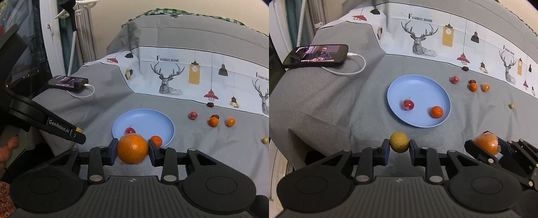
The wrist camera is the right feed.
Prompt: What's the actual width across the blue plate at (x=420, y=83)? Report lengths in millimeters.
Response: 197

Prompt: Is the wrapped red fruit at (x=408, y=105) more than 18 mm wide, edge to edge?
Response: Yes

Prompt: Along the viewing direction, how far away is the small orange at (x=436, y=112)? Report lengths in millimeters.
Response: 344

